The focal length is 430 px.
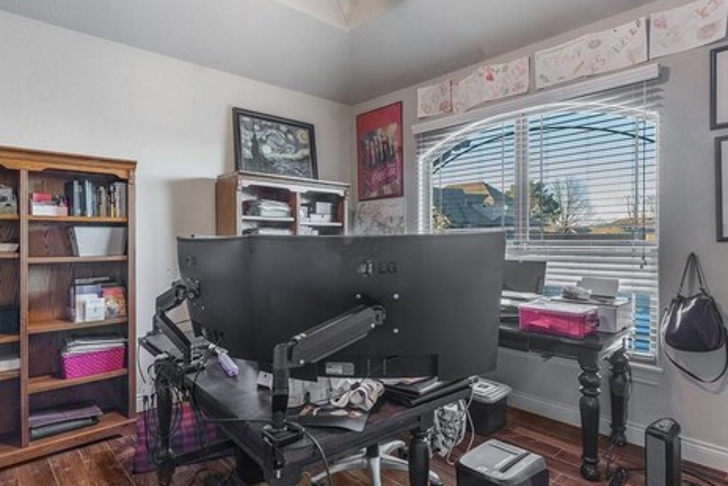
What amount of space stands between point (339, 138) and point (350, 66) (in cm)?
73

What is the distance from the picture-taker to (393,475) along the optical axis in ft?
7.15

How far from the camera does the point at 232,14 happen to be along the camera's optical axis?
276 cm

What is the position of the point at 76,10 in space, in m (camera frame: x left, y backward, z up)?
(1.71, -2.36, 1.38)

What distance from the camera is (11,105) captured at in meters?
2.29

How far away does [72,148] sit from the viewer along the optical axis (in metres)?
2.53

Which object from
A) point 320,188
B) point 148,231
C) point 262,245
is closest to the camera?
point 262,245

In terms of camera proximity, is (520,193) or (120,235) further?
(520,193)

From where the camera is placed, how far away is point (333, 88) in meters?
3.85

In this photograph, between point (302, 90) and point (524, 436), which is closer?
point (524, 436)

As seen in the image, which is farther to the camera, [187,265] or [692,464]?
[692,464]

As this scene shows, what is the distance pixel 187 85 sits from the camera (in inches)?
120

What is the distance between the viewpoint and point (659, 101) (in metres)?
2.49

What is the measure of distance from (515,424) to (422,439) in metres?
1.69

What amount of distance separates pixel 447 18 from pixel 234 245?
97.3 inches

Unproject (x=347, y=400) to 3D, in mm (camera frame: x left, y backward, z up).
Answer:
(52, -1197, -436)

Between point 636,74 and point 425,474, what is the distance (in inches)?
94.4

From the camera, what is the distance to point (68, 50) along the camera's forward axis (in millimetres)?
2485

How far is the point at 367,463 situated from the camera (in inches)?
74.9

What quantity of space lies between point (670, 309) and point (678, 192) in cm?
63

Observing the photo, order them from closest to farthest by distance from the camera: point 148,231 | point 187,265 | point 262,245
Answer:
point 262,245 < point 187,265 < point 148,231

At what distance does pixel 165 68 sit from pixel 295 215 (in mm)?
1434

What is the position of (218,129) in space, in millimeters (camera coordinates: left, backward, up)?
(1152, -3244, 896)
